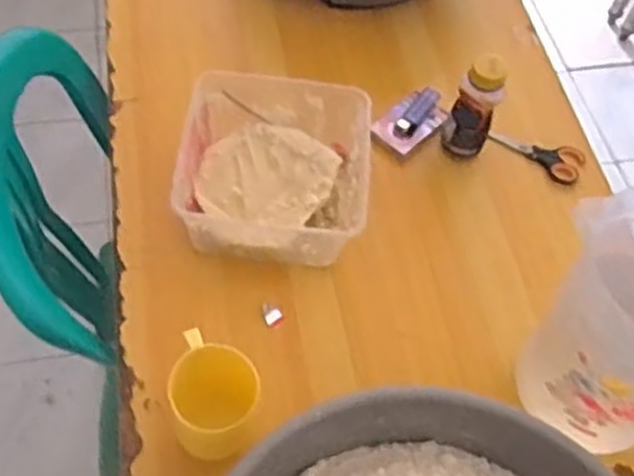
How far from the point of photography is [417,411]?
2.216 ft

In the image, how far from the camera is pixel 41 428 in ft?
4.928

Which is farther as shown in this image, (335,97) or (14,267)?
(335,97)

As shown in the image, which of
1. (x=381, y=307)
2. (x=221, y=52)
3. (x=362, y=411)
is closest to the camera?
(x=362, y=411)

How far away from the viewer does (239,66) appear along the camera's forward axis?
1.047 m

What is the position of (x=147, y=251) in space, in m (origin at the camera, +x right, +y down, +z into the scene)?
(-0.188, 0.013, 0.889)

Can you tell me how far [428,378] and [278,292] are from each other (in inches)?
7.00

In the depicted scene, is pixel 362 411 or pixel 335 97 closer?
pixel 362 411

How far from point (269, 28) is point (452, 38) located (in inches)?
10.04

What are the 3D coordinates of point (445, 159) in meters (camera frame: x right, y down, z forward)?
(0.157, -0.098, 0.991)

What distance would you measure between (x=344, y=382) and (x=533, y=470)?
0.214m

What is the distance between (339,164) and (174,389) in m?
0.329

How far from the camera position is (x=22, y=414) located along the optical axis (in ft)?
4.975

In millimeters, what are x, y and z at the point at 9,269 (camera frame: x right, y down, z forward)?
(-301, 30, 782)

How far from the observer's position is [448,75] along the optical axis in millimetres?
1059

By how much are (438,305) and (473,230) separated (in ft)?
0.359

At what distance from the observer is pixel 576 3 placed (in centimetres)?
221.2

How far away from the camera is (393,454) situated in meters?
0.701

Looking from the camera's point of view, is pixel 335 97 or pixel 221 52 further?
pixel 221 52

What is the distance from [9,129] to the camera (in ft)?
2.902

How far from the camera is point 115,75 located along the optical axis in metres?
1.018

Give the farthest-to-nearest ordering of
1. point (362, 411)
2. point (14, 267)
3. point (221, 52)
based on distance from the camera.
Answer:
point (221, 52) > point (14, 267) > point (362, 411)

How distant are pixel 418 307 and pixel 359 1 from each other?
45.0 centimetres
